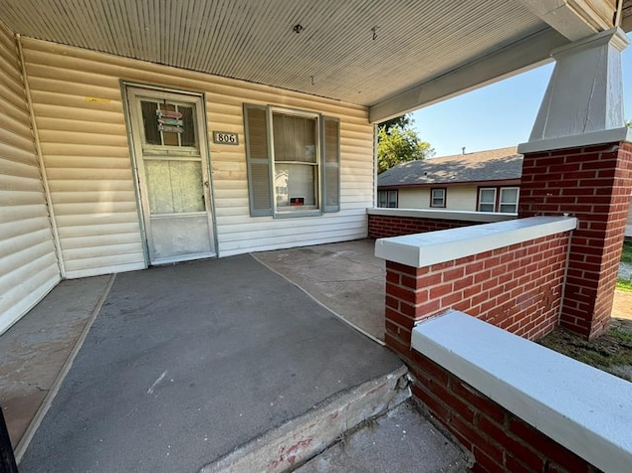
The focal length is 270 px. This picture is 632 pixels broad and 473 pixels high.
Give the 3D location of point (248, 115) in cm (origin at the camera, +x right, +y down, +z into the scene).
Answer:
(-96, -170, 374)

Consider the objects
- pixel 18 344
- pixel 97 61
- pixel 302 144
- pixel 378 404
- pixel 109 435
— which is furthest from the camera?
pixel 302 144

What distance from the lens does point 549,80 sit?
8.27ft

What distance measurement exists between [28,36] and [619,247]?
19.2 feet

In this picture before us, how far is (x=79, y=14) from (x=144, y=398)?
10.2 ft

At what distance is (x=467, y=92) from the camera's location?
361 cm

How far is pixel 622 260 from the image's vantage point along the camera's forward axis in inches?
232

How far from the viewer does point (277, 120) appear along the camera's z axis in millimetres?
4112

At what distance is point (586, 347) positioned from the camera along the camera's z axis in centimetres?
220

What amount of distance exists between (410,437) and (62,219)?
3.69m

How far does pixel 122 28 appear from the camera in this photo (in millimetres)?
2487

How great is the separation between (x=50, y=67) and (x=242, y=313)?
3193mm

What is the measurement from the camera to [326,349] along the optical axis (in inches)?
59.9

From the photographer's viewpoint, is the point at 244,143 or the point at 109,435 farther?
the point at 244,143

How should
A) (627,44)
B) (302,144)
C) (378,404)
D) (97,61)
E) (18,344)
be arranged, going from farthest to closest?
(302,144)
(97,61)
(627,44)
(18,344)
(378,404)

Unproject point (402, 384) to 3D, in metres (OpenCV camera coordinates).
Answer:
(0.44, 0.75, 1.36)

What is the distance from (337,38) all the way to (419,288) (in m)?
2.81

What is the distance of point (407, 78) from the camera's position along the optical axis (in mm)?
3796

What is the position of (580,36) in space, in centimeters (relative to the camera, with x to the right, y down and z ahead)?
(223, -169, 225)

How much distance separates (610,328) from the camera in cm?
253

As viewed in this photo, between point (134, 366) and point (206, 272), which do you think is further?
point (206, 272)

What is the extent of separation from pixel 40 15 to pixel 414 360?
154 inches

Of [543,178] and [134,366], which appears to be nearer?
[134,366]
